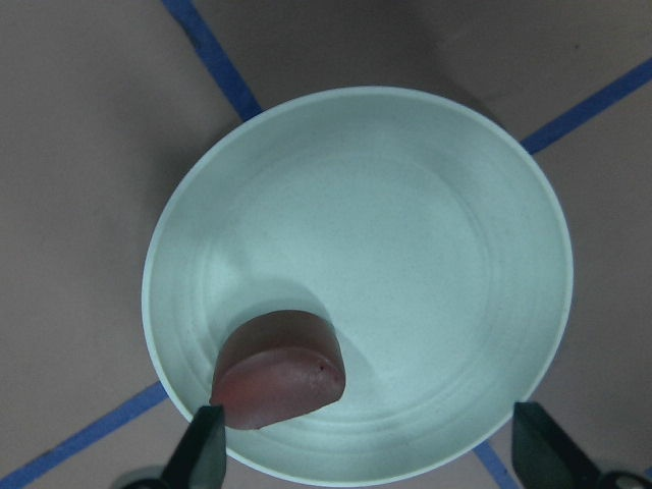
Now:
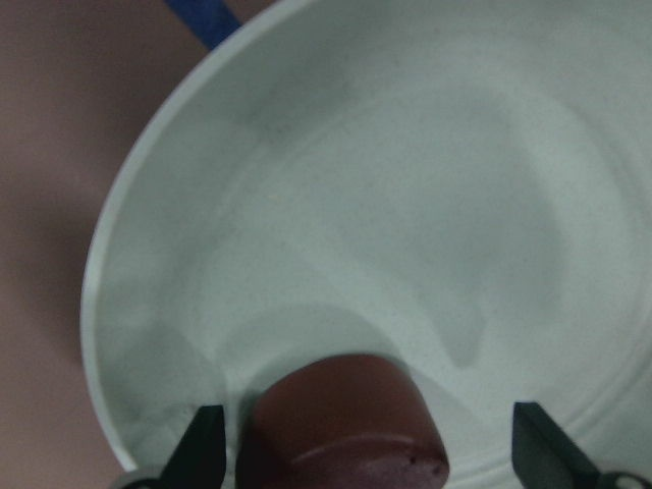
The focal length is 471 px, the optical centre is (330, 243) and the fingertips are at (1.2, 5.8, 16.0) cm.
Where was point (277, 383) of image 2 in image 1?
[246, 322]
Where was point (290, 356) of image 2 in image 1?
[259, 307]
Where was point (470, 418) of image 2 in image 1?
[373, 374]
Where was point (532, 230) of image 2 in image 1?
[418, 248]
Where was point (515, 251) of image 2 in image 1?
[407, 260]
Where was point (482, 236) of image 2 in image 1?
[386, 247]
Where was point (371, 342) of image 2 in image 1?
[311, 306]
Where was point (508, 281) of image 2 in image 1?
[402, 279]
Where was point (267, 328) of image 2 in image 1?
[247, 286]
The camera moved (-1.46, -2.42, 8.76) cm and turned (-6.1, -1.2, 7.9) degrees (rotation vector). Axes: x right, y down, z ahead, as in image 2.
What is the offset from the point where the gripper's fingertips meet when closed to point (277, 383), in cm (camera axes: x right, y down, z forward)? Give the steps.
In image 1: (246, 322)
Lens distortion: small
Corrected for the turn = (246, 322) rotated by (6.1, 1.2, -7.9) degrees = (265, 281)
Disparity in y = 281 - 383 = -102 px
Pixels from centre = 281 - 243 = 38 px
Depth = (focal length × move down - pixels from centre × move ahead) / disparity = (471 × (-2.42) - 38 × 8.76) / (-102) = (-1139.82 - 332.88) / (-102) = -1472.7 / (-102) = 14.4 cm
Right of the camera = (x - centre x) × depth / focal length = (277 - 330) × 14.4 / 471 = -1.6 cm
Down from the camera = (y - centre y) × depth / focal length = (383 - 243) × 14.4 / 471 = 4.3 cm
Offset = (right, down, depth) - fingertips = (-1.6, 4.3, 14.4) - (1.2, 5.8, 16.0) = (-2.8, -1.5, -1.6) cm
If I closed now, would that point be between the fingertips? maybe
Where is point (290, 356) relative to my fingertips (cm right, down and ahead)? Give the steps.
In image 1: (259, 307)
Lens distortion: small
Corrected for the turn = (259, 307) rotated by (6.1, 1.2, -7.9) degrees = (276, 265)
Disparity in y = 265 - 356 = -91 px
Pixels from centre = 265 - 243 = 22 px
Depth = (focal length × move down - pixels from centre × move ahead) / disparity = (471 × (-2.42) - 22 × 8.76) / (-91) = (-1139.82 - 192.72) / (-91) = -1332.54 / (-91) = 14.6 cm
Right of the camera = (x - centre x) × depth / focal length = (290 - 330) × 14.6 / 471 = -1.2 cm
Down from the camera = (y - centre y) × depth / focal length = (356 - 243) × 14.6 / 471 = 3.5 cm
Offset = (right, down, depth) - fingertips = (-1.2, 3.5, 14.6) - (1.2, 5.8, 16.0) = (-2.4, -2.3, -1.4) cm
If I closed now, would that point be between the fingertips? no
